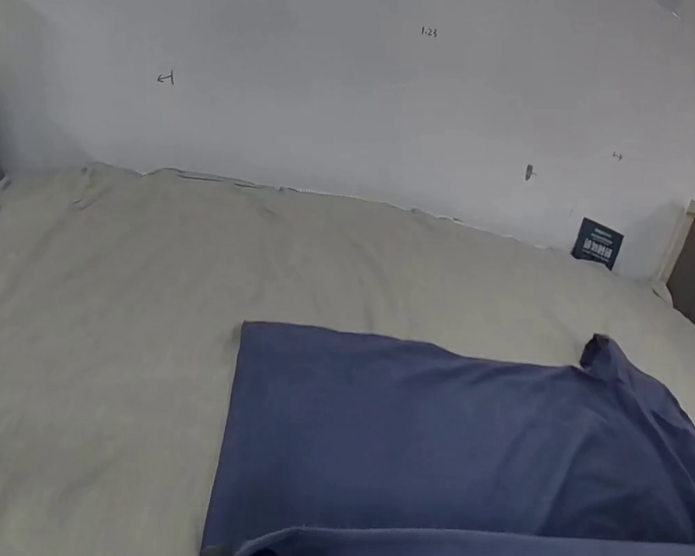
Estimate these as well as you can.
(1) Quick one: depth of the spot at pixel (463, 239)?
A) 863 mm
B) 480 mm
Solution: A
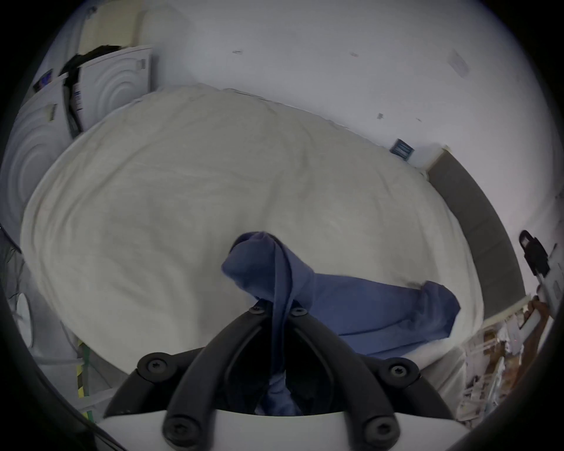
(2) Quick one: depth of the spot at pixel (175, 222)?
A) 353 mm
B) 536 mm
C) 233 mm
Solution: C
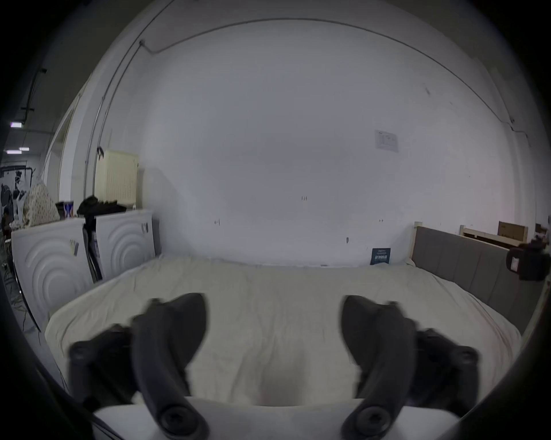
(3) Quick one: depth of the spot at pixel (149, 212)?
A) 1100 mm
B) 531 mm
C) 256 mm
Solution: A
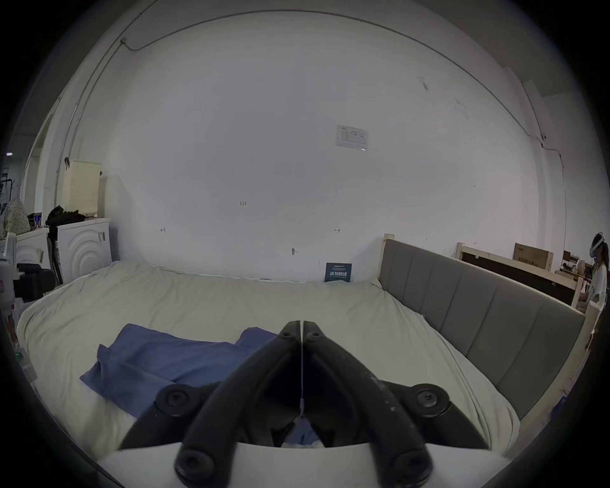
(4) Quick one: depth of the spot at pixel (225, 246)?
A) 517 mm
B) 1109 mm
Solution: B
